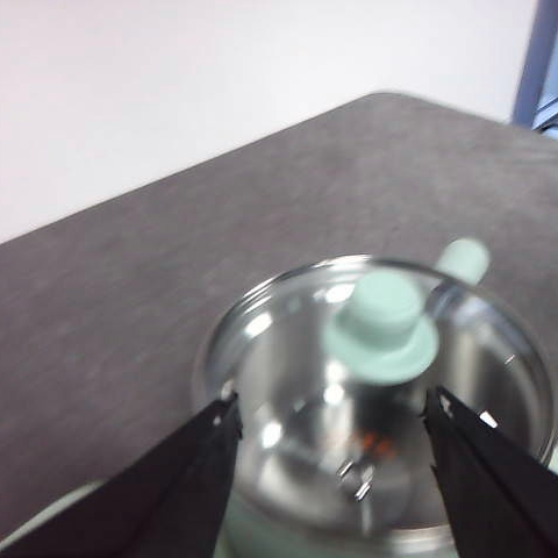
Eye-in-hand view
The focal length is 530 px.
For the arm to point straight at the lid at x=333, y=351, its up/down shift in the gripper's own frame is 4 centimeters down.
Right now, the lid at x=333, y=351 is 10 centimeters from the gripper tips.
